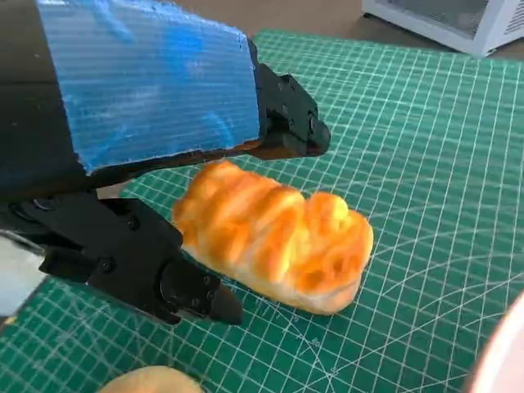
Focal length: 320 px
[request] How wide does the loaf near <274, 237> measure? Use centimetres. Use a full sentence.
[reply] To grasp the loaf near <274, 237>, the gripper must open about 5.5 centimetres.
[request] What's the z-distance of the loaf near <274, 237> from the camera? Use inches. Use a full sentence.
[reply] From the viewpoint of this photo, the loaf near <274, 237> is 6.1 inches away.
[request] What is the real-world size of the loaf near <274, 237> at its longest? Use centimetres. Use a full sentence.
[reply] The longest visible dimension of the loaf near <274, 237> is 10.4 centimetres.
